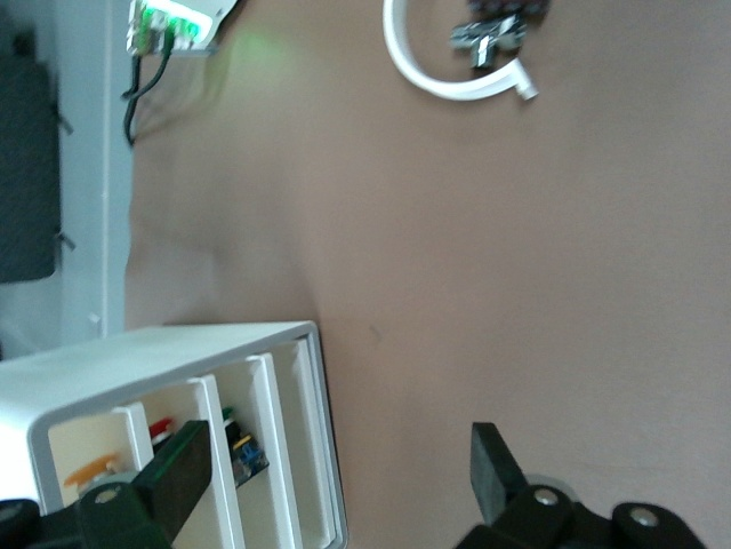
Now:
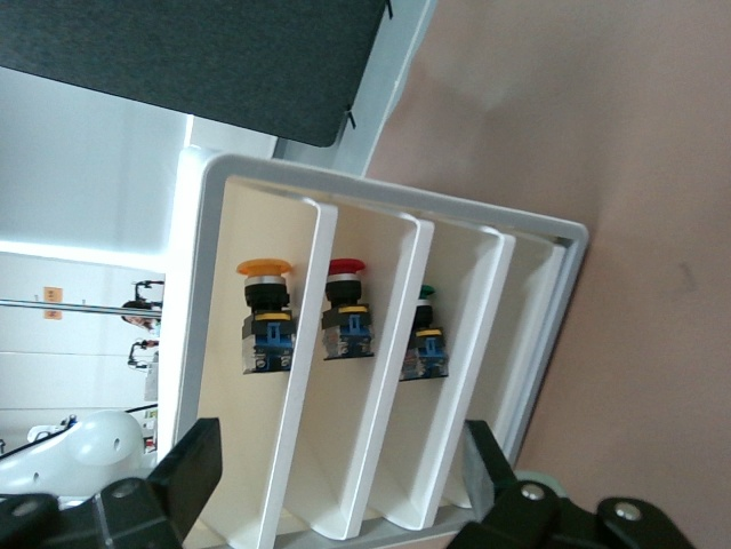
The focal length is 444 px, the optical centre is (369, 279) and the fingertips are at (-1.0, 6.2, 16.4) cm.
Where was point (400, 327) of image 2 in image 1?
[220, 452]
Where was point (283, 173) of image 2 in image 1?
[91, 402]
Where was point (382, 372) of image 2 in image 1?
[221, 491]
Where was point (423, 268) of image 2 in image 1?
[218, 406]
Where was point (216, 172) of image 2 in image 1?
[38, 431]
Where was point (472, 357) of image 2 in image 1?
[278, 443]
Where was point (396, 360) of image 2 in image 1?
[228, 477]
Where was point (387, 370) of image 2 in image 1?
[224, 487]
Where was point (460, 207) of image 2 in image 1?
[227, 355]
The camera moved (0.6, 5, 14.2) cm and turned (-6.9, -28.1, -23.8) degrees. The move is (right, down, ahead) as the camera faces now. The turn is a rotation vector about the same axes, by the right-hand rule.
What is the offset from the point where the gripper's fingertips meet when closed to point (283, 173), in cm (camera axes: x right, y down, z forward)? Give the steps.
Match in image 1: (91, 402)
Lens distortion: small
Corrected for the turn = (91, 402) rotated by (6.9, 28.1, 23.8) degrees = (325, 271)
Parallax in y = 271 − 173 = 98 px
Pixels from centre = 271 − 279 = -8 px
Depth = (focal length × move down − pixels from centre × move ahead) / parallax = (444 × 5 − (-8) × 14.2) / 98 = (2220 − (-113.6)) / 98 = 2333.6 / 98 = 23.8 cm
Right of the camera = (x − centre x) × depth / focal length = (283 − 369) × 23.8 / 444 = -4.6 cm
Down from the camera = (y − centre y) × depth / focal length = (173 − 279) × 23.8 / 444 = -5.7 cm
From the fingertips = (right, down, depth) − fingertips = (-4.6, -5.7, 23.8) − (-1.0, 6.2, 16.4) = (-3.6, -11.9, 7.4) cm
Would the fingertips close on that exact spot? no
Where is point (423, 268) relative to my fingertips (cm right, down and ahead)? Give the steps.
Match in image 1: (218, 406)
Lens distortion: small
Corrected for the turn = (218, 406) rotated by (6.9, 28.1, 23.8) degrees = (412, 322)
Parallax in y = 322 − 268 = 54 px
Pixels from centre = 322 − 279 = 43 px
Depth = (focal length × move down − pixels from centre × move ahead) / parallax = (444 × 5 − 43 × 14.2) / 54 = (2220 − 610.6) / 54 = 1609.4 / 54 = 29.8 cm
Right of the camera = (x − centre x) × depth / focal length = (423 − 369) × 29.8 / 444 = 3.6 cm
Down from the camera = (y − centre y) × depth / focal length = (268 − 279) × 29.8 / 444 = -0.7 cm
From the fingertips = (right, down, depth) − fingertips = (3.6, -0.7, 29.8) − (-1.0, 6.2, 16.4) = (4.6, -6.9, 13.4) cm
Would the fingertips close on that exact spot? no
